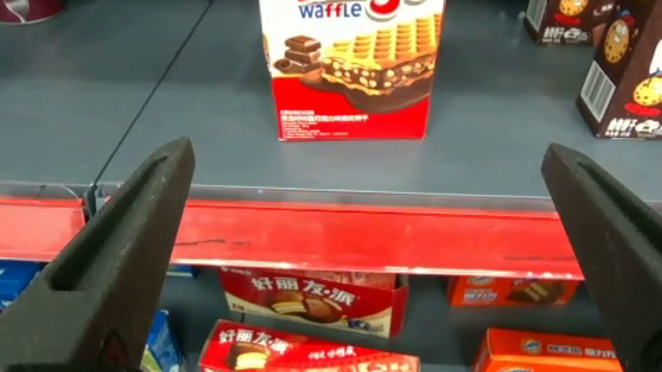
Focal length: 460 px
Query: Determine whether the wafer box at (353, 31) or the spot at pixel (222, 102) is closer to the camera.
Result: The wafer box at (353, 31)
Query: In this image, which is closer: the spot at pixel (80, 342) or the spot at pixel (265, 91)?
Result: The spot at pixel (80, 342)
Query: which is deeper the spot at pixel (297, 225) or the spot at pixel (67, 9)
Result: The spot at pixel (67, 9)
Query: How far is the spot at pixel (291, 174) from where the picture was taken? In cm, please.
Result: 26.2 cm
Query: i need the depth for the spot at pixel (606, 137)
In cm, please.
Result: 27.8 cm
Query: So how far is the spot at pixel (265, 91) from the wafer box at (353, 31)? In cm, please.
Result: 11.0 cm
